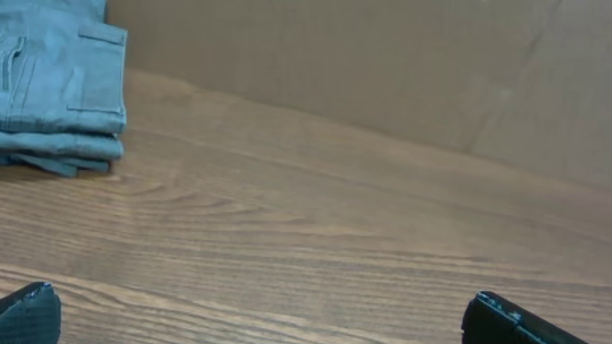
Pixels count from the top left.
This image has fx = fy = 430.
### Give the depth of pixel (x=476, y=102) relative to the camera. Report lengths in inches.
25.2

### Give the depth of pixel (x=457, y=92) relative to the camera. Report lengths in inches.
24.8

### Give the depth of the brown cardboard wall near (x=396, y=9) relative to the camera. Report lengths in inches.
21.8

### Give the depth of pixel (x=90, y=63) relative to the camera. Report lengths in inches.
16.5

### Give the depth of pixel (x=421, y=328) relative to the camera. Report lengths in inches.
13.6

